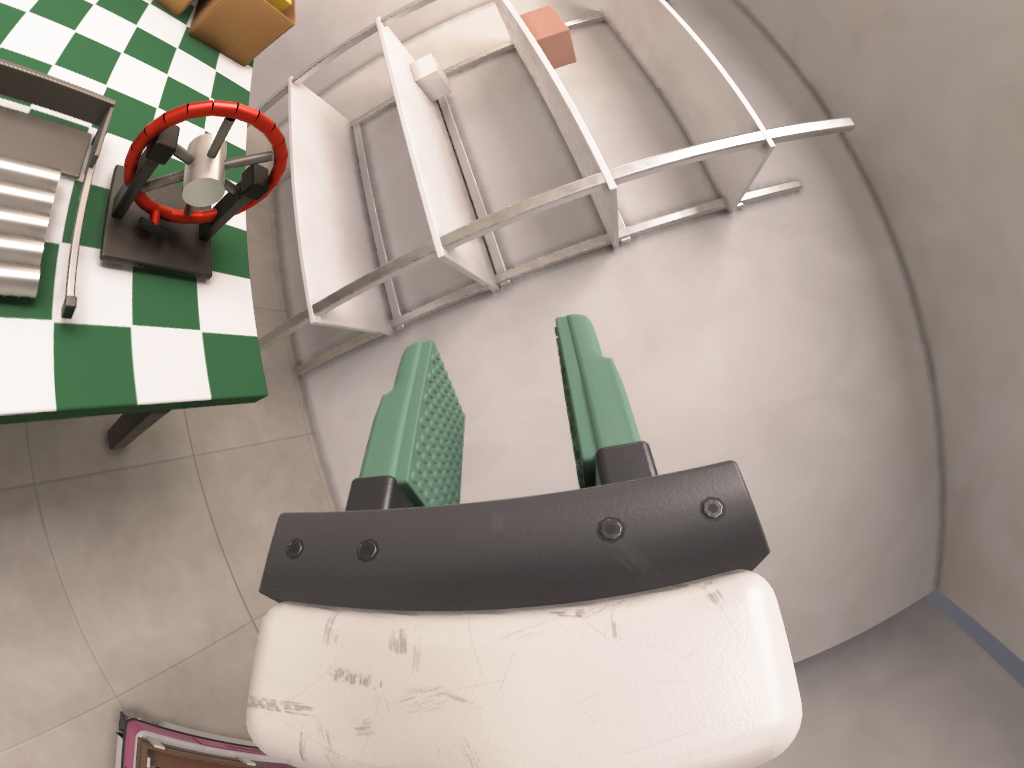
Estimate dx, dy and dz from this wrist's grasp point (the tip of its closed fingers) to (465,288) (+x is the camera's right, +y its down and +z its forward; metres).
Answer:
(-0.166, -0.342, 1.256)

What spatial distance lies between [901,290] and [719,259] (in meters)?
0.828

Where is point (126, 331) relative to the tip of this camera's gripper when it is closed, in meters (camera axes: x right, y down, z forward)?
(-0.541, -0.070, 0.229)

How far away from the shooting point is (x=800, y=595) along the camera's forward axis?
1.091 metres

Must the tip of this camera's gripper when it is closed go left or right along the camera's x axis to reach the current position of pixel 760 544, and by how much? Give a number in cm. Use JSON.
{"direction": "right", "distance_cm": 4.2}

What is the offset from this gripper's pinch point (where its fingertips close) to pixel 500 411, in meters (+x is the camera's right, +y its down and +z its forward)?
(-0.039, 0.102, 1.262)

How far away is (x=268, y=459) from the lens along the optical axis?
1330 mm

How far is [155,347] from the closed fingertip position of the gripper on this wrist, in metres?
0.592

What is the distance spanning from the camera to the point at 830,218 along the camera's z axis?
103.5 centimetres

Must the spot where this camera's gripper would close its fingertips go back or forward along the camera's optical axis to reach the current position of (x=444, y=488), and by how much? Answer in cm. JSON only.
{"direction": "back", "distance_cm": 2.5}

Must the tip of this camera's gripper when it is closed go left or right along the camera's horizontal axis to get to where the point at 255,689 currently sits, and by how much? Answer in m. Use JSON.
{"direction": "left", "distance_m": 0.043}

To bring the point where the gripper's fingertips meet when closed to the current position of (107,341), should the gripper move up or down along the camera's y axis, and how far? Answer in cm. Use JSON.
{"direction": "up", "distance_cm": 5.4}

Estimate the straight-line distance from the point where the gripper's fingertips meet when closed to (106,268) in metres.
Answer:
0.634

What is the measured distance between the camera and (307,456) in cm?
154.3

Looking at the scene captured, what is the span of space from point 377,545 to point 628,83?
176.5 centimetres

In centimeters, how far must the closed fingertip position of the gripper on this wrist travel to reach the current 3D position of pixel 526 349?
123.8

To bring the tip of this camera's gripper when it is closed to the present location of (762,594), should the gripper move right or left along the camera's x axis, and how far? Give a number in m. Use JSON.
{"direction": "right", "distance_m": 0.040}

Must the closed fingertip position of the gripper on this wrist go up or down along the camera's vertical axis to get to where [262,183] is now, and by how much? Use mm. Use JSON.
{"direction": "up", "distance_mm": 301}

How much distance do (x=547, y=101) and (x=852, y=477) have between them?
1826 millimetres

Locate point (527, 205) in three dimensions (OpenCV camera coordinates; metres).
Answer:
(0.037, -0.426, 0.872)
